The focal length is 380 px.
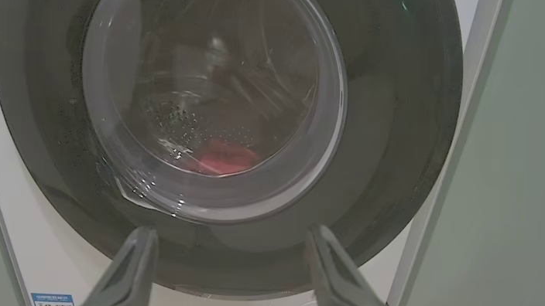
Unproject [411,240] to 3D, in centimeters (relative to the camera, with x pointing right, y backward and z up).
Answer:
(22.1, -61.5, -14.1)

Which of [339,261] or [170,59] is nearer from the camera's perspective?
[339,261]

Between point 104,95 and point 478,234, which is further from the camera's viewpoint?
point 478,234

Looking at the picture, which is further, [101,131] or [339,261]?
[101,131]

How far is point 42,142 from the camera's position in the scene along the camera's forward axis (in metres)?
0.44

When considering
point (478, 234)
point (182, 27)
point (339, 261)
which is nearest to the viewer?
point (339, 261)

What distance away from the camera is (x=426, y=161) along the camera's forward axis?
373mm

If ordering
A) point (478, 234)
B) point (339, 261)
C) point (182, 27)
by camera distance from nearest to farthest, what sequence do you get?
point (339, 261) < point (182, 27) < point (478, 234)

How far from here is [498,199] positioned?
1.898 ft

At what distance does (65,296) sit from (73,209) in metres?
0.20

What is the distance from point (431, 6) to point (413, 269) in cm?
44.6

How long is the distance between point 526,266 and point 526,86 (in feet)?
1.07

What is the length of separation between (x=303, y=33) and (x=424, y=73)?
5.98 inches

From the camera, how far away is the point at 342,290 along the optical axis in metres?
0.08

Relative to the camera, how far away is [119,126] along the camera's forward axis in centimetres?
49.8

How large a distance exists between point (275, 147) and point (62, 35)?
0.29 meters

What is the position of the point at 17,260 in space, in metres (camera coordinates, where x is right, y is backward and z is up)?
(-0.400, -0.549, -0.168)

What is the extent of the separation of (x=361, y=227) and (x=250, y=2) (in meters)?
0.28

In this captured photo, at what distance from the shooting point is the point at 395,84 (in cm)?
37.7

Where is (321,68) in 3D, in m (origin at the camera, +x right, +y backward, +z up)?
(0.055, -0.456, 0.097)

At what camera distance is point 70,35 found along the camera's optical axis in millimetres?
416

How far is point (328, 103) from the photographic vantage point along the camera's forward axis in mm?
458

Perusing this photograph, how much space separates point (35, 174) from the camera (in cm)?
44.9
